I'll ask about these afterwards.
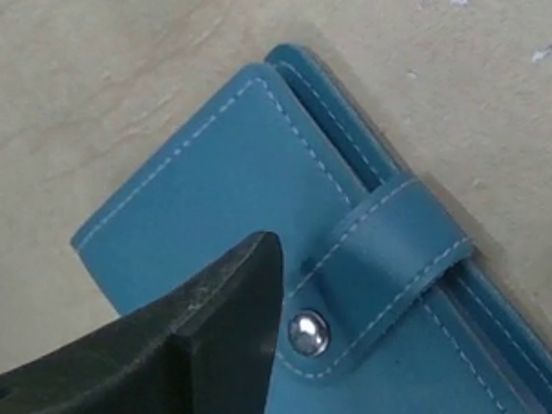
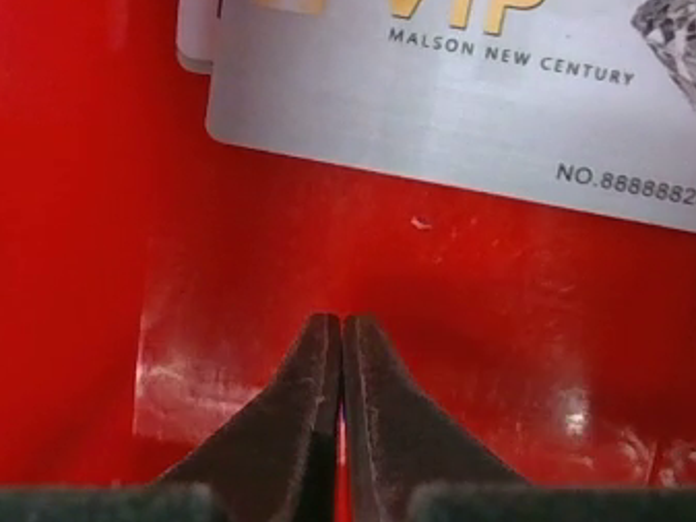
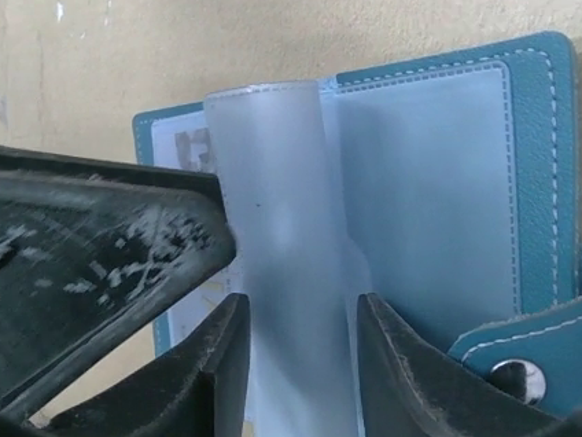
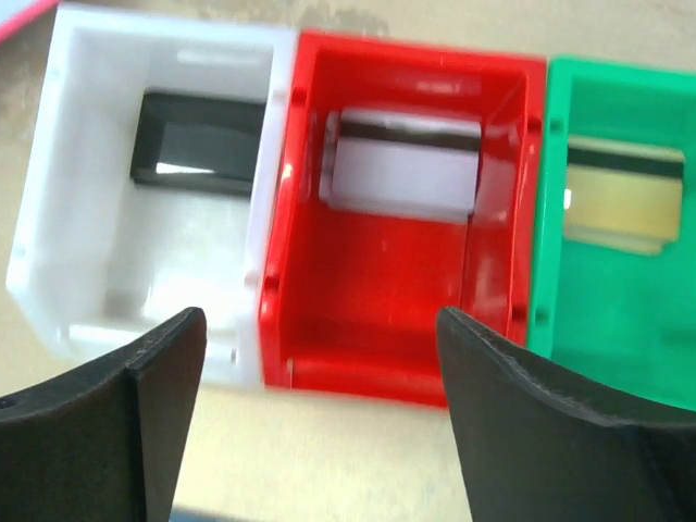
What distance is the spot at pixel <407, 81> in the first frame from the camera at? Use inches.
About 6.5 inches from the camera.
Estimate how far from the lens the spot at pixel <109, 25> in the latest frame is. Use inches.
Looks like 8.9 inches.
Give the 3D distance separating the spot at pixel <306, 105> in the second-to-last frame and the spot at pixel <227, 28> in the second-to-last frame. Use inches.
roughly 2.5 inches
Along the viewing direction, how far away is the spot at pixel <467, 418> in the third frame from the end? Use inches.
I'd estimate 6.5 inches.
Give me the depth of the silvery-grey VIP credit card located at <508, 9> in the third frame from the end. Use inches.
I'd estimate 5.5 inches.
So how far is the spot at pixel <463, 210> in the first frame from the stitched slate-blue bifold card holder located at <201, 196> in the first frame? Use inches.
They're about 2.2 inches apart.
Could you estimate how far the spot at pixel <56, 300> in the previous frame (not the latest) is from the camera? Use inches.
About 4.0 inches from the camera.
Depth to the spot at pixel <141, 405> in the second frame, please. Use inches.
That's 6.6 inches.
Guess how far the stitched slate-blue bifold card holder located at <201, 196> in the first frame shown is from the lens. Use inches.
I'd estimate 7.0 inches.
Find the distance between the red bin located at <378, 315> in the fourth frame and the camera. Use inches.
Close to 11.4 inches.
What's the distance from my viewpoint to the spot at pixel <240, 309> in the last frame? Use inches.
Roughly 8.3 inches.
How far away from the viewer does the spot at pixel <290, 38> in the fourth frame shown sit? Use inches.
8.9 inches or so.
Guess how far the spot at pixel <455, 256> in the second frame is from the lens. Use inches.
Roughly 6.2 inches.
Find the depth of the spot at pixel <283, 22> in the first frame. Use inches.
Close to 7.0 inches.
